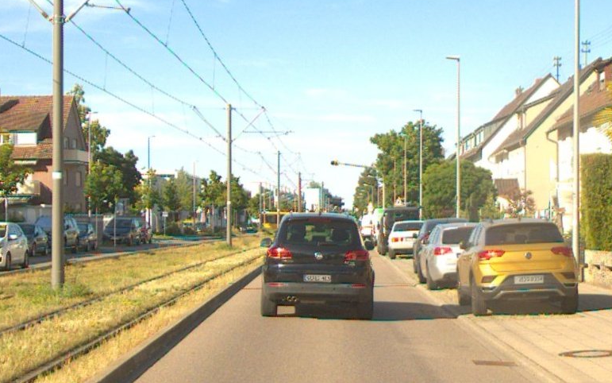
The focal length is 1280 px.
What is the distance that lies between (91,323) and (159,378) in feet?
19.8

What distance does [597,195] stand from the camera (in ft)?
93.8

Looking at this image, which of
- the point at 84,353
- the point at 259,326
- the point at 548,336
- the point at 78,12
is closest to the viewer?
the point at 84,353

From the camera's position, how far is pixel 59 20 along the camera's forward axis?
1026 inches

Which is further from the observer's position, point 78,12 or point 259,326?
point 78,12

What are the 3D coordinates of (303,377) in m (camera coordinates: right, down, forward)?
(-0.03, 1.76, 12.74)

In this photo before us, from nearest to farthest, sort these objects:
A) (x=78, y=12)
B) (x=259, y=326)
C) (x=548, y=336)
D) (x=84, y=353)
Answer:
(x=84, y=353)
(x=548, y=336)
(x=259, y=326)
(x=78, y=12)

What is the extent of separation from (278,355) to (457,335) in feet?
13.4

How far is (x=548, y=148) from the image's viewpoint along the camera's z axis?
78.9 m

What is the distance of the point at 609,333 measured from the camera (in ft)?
56.6

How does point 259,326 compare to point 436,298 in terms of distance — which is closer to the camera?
point 259,326

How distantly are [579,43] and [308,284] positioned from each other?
1251cm

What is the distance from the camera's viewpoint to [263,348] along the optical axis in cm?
1550

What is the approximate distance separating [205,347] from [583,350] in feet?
15.0

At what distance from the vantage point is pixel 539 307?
22.8m

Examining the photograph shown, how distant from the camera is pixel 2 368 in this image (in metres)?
12.7

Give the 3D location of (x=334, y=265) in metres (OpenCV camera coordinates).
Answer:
(0.44, 1.09, 19.86)

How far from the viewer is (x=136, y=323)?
743 inches

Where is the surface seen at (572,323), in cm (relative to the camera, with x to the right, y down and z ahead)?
(396, 188, 1893)

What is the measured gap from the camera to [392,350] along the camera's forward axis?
624 inches

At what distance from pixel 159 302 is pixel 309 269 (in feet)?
14.3

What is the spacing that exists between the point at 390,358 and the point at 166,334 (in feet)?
9.66

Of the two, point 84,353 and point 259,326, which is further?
point 259,326
